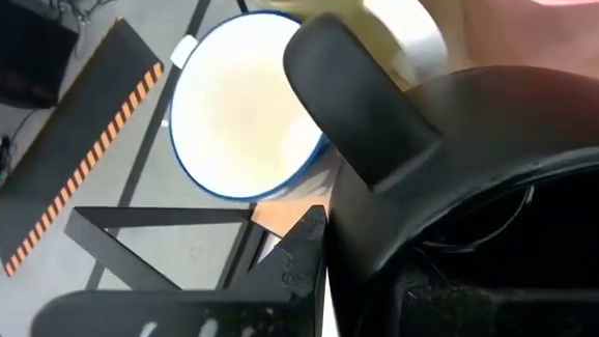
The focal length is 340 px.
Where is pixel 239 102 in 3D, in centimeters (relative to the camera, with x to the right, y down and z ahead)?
(-2.4, -2.7, 13.9)

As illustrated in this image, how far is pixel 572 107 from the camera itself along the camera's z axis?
0.227ft

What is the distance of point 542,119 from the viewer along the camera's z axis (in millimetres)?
68

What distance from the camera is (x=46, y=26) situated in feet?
5.873

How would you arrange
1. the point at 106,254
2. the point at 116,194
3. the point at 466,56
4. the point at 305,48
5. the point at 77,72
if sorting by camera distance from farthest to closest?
1. the point at 77,72
2. the point at 116,194
3. the point at 466,56
4. the point at 106,254
5. the point at 305,48

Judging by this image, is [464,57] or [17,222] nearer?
[464,57]

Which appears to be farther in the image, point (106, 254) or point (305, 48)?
point (106, 254)

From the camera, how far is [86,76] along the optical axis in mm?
1832

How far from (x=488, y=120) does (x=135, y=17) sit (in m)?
2.029

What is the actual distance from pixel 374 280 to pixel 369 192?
0.068 ft

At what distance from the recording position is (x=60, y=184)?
180.4 cm

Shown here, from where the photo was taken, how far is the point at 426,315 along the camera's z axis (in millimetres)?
53

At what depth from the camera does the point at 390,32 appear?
0.419 ft

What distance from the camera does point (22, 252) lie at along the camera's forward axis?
6.137 feet

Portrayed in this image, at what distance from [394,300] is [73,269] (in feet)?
6.637

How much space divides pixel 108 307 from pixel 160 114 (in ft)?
5.459

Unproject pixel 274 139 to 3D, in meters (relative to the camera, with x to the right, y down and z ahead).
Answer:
(-0.010, -0.011, 0.131)
